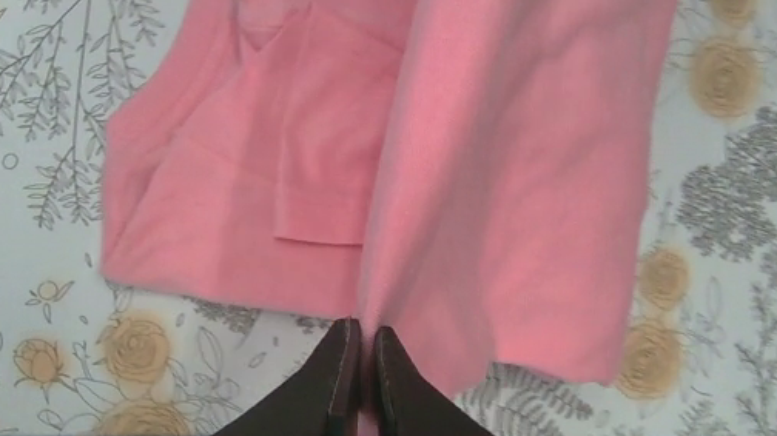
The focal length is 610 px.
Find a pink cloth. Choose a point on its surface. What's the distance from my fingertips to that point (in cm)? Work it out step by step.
Where the fingertips would meet: pixel (363, 337), depth ≈ 14.9 cm
Pink cloth: pixel (355, 39), depth ≈ 25.7 cm
Forward = object depth − fingertip depth = 25.7 − 14.9 = 10.8 cm
Right of the fingertips ≈ -0.4 cm
Down from the fingertips ≈ -11.4 cm
Straight-line distance = √(forward² + right² + down²) = √(10.8² + (-0.4)² + (-11.4)²) = 15.7 cm
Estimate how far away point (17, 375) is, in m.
0.249
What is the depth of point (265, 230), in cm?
25.4
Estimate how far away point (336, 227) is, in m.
0.258
